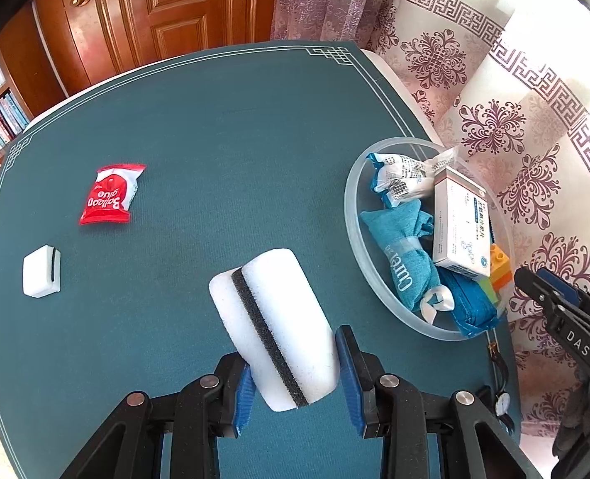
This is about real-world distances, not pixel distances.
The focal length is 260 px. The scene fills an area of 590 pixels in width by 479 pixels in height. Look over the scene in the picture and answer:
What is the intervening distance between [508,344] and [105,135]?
60.1 centimetres

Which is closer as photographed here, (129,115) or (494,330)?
(494,330)

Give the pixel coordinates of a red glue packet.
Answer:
(111, 193)

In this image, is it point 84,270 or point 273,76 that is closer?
point 84,270

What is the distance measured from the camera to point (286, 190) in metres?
0.251

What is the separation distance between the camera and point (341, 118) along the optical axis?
0.302 m

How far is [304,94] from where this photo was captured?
0.314 meters

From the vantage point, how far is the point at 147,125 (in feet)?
0.890

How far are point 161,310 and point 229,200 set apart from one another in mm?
120

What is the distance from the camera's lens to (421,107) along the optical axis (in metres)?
0.435

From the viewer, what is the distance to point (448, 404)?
2.28 inches

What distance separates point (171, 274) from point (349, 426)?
0.687ft

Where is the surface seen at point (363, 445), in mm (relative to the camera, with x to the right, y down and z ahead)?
(61, 184, 169)

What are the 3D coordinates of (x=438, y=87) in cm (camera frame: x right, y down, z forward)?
(27.3, -30.7, 37.7)

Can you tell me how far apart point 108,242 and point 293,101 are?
0.277m

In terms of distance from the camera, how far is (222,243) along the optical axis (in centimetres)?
22.4

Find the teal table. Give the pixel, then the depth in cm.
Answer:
[217, 161], 25.7 cm

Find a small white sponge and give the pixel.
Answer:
(42, 271)

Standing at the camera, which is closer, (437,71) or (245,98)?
(245,98)

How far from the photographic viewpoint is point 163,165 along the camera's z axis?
250 mm
